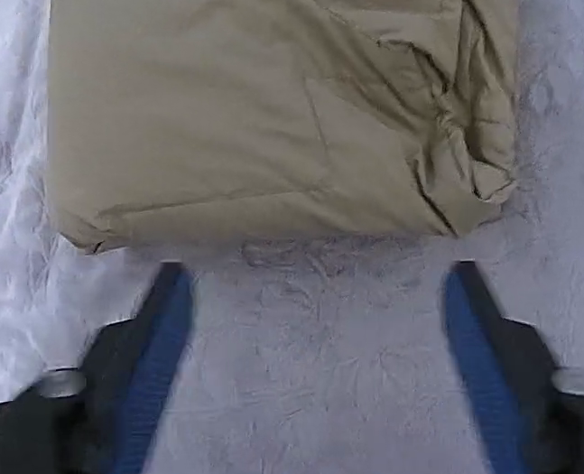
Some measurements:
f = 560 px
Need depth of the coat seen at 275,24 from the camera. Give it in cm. 29.9 centimeters
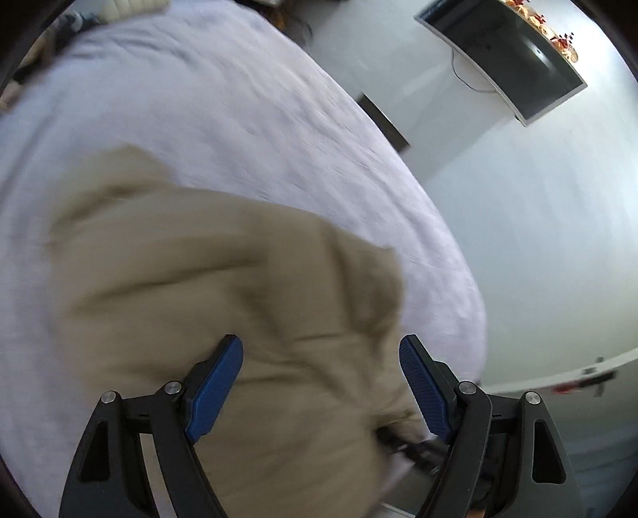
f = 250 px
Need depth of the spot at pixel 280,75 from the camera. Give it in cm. 44.8 centimeters
